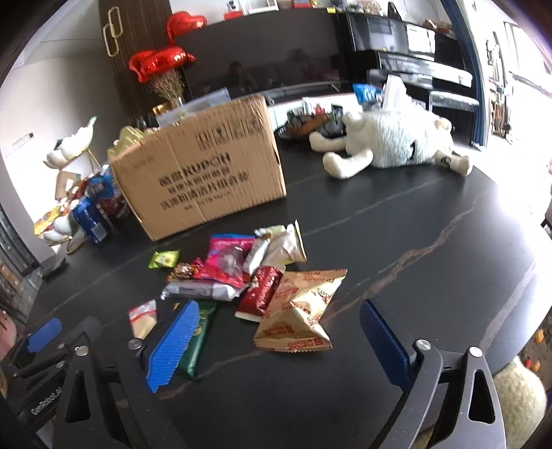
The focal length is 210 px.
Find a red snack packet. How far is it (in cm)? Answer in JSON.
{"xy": [265, 281], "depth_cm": 19.7}
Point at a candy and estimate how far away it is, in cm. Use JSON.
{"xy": [290, 326], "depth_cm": 14.9}
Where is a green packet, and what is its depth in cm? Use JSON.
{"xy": [186, 365], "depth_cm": 15.2}
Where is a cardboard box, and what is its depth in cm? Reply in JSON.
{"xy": [211, 165], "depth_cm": 25.4}
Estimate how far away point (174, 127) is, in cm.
20.8
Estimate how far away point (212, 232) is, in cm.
29.6
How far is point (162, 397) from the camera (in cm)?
13.8
